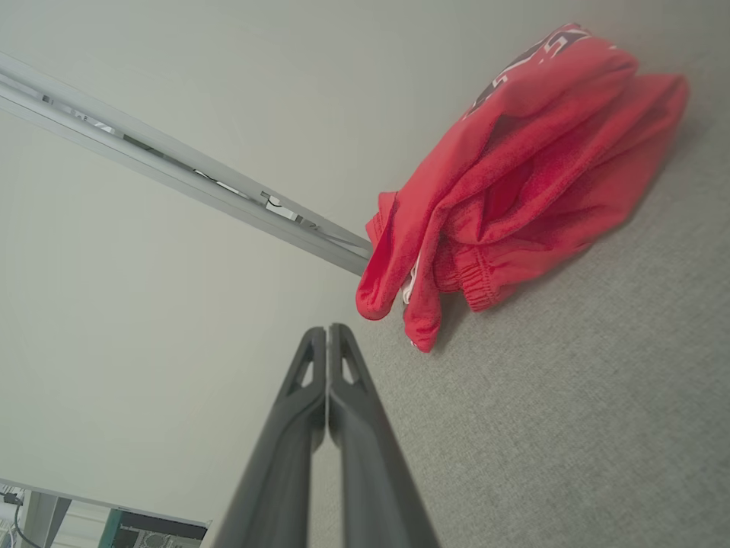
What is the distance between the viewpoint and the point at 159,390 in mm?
792

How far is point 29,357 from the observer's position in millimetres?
713

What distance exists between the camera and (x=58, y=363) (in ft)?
2.391

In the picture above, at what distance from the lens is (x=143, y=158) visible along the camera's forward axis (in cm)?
61.2

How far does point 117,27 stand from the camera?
1.724 ft

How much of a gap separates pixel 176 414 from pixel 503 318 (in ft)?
2.803

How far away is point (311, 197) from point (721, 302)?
0.594 meters

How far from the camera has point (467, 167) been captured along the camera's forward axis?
21.9cm

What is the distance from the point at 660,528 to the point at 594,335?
78 millimetres

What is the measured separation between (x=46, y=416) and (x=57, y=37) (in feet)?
2.593

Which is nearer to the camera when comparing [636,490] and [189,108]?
[636,490]

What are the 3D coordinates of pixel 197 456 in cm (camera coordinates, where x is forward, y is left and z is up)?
(89.1, 42.9, -46.9)

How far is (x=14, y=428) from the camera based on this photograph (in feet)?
2.538

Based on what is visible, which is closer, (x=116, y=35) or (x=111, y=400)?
(x=116, y=35)

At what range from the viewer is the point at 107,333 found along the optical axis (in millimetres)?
719

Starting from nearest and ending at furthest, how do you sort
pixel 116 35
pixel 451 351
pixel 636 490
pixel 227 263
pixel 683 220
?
pixel 636 490, pixel 683 220, pixel 451 351, pixel 116 35, pixel 227 263

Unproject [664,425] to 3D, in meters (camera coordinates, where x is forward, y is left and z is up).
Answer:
(0.141, -0.109, -0.055)

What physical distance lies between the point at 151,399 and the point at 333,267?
52.7 cm

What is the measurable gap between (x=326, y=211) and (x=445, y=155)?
0.484 metres

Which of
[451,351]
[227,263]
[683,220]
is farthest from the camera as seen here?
[227,263]

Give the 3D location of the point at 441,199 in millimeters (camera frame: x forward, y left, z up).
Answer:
(228, -43, 43)

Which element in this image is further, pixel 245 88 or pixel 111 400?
pixel 111 400

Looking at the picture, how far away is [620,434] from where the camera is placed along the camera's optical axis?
0.498ft
